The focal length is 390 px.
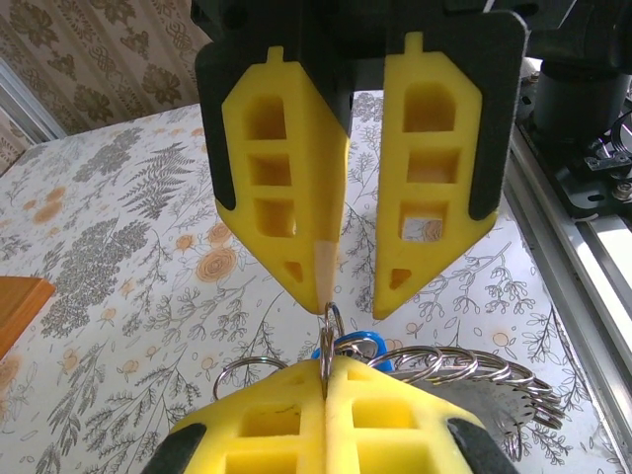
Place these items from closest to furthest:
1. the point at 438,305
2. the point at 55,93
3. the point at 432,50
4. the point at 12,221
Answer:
the point at 432,50 → the point at 438,305 → the point at 12,221 → the point at 55,93

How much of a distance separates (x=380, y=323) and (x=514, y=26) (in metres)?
0.220

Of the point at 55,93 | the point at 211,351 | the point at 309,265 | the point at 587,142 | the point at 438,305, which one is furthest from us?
the point at 55,93

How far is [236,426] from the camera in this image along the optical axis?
65 mm

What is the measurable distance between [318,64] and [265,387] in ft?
0.252

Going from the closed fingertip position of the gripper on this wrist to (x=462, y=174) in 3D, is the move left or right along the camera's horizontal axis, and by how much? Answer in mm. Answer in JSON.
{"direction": "right", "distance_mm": 28}

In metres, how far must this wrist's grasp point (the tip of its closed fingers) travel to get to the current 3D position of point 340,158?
0.066

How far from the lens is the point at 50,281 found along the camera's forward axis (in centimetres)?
39.8

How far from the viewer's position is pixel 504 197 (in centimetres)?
31.3

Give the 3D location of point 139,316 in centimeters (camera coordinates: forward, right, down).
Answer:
(33.2, -15.6, 6.8)

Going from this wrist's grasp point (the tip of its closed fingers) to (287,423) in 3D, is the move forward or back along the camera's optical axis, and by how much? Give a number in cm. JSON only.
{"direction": "back", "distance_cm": 2.1}

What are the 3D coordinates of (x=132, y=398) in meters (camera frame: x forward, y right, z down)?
(0.279, -0.136, 0.118)

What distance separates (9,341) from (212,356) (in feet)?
0.695

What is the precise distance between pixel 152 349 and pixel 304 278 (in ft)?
0.839

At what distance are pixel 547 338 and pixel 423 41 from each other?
8.61 inches

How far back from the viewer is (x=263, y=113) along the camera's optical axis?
0.092 m

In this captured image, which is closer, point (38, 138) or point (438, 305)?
point (438, 305)

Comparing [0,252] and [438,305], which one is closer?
[438,305]

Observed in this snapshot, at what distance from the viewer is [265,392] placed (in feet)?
0.245

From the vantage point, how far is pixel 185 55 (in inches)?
23.92

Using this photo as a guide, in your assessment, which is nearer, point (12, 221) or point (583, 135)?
point (583, 135)

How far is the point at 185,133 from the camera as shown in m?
0.546

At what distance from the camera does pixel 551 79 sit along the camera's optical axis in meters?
0.295

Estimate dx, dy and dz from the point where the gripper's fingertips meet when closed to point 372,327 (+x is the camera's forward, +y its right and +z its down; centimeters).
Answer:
(17.3, 3.5, 2.8)

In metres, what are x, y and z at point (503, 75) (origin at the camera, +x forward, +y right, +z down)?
(0.073, 0.035, -0.031)

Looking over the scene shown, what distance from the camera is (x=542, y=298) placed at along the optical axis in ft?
0.814
